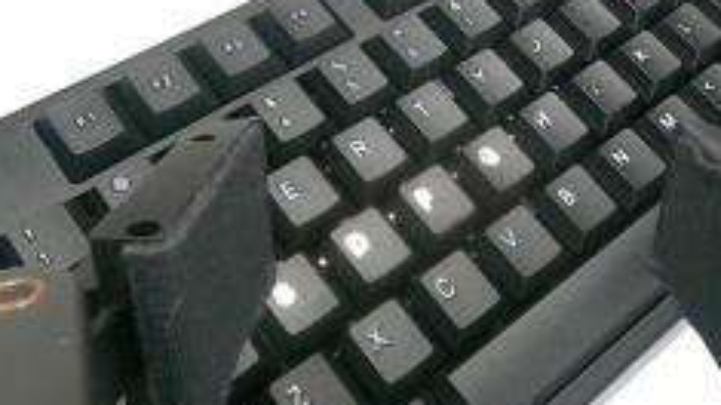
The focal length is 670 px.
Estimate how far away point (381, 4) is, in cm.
17.4
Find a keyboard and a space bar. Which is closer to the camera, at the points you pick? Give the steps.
Keyboard: at (470, 72), depth ≈ 16.5 cm
Space bar: at (526, 363), depth ≈ 13.7 cm
Compare the depths: 13.7 < 16.5
Answer: space bar
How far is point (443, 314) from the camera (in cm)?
13.8
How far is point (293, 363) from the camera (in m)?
0.134
